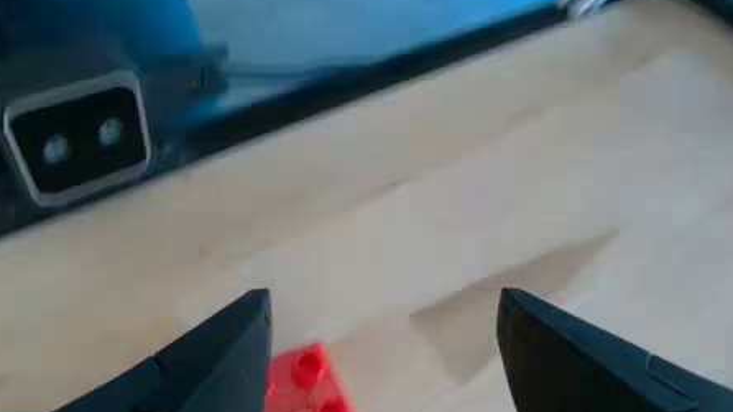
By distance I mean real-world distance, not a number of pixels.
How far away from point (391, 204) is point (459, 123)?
0.232ft

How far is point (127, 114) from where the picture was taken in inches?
7.10

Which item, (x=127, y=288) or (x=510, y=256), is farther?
(x=510, y=256)

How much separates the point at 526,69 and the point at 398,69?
8.2cm

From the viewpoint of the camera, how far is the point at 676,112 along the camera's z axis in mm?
329

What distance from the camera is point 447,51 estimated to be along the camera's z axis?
1.025 ft

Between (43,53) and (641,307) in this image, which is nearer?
(43,53)

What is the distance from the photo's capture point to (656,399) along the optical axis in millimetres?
64

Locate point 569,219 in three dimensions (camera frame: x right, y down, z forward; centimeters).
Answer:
(9.4, 0.6, 25.2)

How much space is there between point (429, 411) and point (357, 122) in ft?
0.454

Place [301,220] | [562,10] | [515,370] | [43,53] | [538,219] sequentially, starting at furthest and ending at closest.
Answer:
1. [562,10]
2. [538,219]
3. [301,220]
4. [43,53]
5. [515,370]

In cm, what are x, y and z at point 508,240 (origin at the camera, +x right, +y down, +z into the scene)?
(6.2, 1.5, 23.5)

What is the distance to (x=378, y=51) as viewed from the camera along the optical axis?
29.7 cm

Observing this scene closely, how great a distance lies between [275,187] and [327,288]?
0.051m

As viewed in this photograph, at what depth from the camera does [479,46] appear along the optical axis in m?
0.323

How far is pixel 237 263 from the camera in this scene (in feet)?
0.646

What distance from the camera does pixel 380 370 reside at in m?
0.184

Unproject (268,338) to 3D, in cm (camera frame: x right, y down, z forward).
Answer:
(-1.8, 2.4, 9.6)

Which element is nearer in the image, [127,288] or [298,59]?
[127,288]

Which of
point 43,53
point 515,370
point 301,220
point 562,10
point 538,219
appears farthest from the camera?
point 562,10

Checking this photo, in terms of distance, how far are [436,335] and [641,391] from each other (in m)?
0.135

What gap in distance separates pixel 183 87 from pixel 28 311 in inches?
3.85

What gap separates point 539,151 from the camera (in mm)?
277
